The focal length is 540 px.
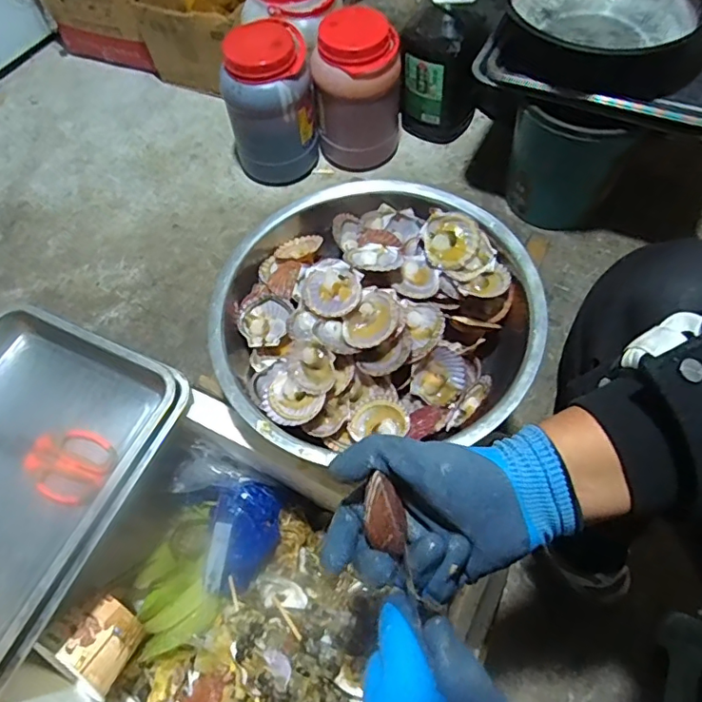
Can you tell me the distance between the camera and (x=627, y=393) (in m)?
0.346

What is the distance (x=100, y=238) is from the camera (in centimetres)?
117.2

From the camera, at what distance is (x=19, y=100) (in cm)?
141.9

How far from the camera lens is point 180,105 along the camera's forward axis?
4.436ft

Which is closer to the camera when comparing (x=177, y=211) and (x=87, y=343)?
(x=87, y=343)

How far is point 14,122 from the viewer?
1375mm

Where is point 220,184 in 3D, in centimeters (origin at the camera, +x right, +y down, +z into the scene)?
(-29.7, -38.0, 122.4)

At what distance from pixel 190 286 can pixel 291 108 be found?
1.318 feet

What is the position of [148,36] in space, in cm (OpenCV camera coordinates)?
(-48.0, -74.6, 127.7)

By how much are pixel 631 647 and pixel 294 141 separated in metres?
1.054

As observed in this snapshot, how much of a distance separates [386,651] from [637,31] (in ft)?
3.482

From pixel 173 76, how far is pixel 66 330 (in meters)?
0.980

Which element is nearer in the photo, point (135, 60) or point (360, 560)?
point (360, 560)

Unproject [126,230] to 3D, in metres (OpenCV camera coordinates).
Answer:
(-0.491, -0.263, 1.176)

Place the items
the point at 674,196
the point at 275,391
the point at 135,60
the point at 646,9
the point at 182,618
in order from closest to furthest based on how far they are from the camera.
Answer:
the point at 275,391, the point at 182,618, the point at 646,9, the point at 674,196, the point at 135,60

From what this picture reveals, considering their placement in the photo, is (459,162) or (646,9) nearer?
(646,9)

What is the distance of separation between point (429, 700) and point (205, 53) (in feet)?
4.466

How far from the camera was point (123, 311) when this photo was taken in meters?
1.061

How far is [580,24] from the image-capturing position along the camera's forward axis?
0.953 metres

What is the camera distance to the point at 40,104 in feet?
4.612

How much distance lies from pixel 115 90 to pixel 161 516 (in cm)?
116.5

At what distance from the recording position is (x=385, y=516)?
329mm

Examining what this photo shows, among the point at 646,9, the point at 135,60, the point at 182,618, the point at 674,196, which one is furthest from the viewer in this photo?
the point at 135,60
